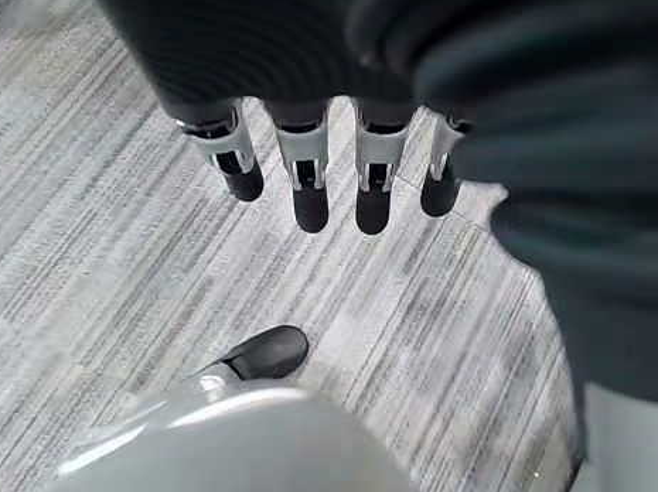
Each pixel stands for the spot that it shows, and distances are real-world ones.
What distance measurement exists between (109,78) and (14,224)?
217mm

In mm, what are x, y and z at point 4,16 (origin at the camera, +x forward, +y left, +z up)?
(594, 403, 285)

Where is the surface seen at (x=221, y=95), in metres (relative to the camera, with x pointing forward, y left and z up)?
(0.092, 0.021, 0.030)

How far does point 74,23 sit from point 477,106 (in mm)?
701

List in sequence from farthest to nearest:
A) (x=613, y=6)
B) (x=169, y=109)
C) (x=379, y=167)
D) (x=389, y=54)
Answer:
(x=379, y=167) → (x=169, y=109) → (x=389, y=54) → (x=613, y=6)

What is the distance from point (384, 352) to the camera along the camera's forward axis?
55.7 cm

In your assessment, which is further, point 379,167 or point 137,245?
point 137,245

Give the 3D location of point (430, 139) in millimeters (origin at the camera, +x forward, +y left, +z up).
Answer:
(639, -146, 151)

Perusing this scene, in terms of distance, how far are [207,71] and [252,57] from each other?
0.43 inches

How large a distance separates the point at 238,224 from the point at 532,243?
0.534m

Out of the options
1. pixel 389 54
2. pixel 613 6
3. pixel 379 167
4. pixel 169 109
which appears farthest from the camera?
pixel 379 167

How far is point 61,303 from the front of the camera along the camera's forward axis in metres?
0.545

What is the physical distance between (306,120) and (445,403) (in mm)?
506

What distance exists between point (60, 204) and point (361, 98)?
583 mm

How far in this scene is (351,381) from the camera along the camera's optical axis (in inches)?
21.42

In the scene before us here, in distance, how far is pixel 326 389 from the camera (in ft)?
1.770

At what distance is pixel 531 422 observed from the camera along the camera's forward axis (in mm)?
559

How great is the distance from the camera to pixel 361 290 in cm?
57.4

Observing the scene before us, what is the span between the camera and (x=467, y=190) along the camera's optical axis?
62.5 centimetres

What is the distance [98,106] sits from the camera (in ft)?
1.951

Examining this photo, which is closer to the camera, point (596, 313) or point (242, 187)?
point (596, 313)

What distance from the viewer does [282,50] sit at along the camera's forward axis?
7.3 centimetres

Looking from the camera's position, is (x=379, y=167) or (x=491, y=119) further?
(x=379, y=167)
